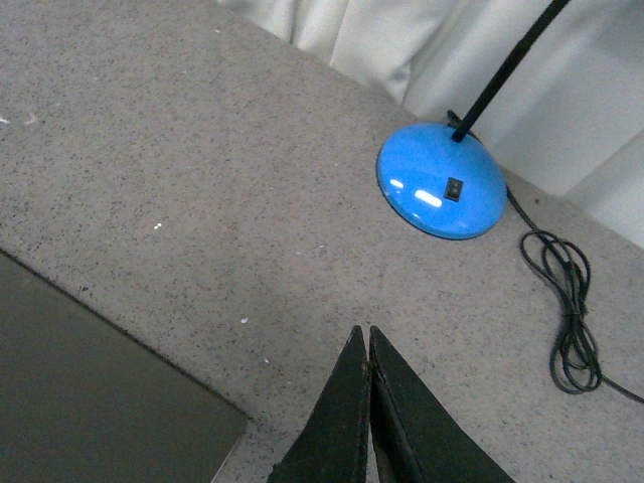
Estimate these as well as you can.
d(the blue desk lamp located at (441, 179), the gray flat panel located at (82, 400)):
13.1 inches
